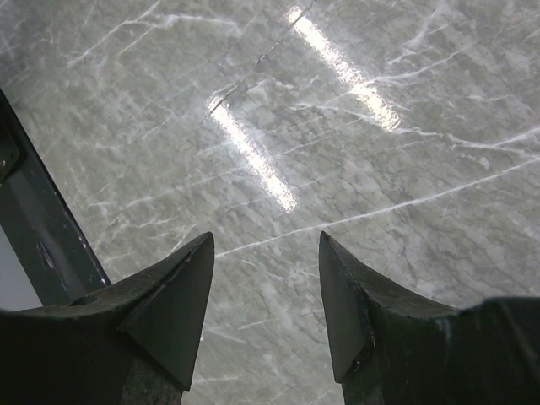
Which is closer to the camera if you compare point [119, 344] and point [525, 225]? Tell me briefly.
Should be point [119, 344].
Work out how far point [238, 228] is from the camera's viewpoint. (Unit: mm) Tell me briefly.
About 330 mm from the camera.
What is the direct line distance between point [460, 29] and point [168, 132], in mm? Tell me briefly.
Looks like 285 mm.
